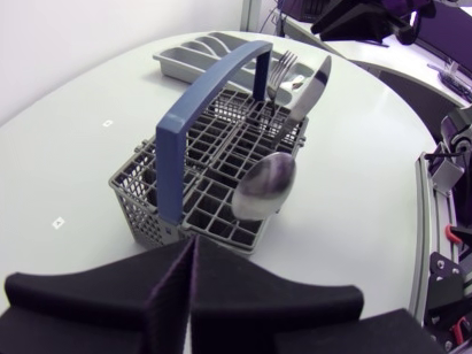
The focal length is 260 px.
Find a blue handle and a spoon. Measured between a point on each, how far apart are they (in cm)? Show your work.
Blue handle: pixel (173, 125), depth ≈ 15.2 cm
Spoon: pixel (265, 185), depth ≈ 14.5 cm
Difference across the image ≈ 6.4 cm
Depth difference = 15.2 − 14.5 = 0.7 cm
Distance = √(difference across the image² + depth difference²) = √(6.4² + 0.7²) = 6.4 cm
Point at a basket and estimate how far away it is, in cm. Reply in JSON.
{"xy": [176, 181], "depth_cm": 17.4}
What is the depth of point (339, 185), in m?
0.40
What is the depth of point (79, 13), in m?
0.55
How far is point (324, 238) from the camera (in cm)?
33.5
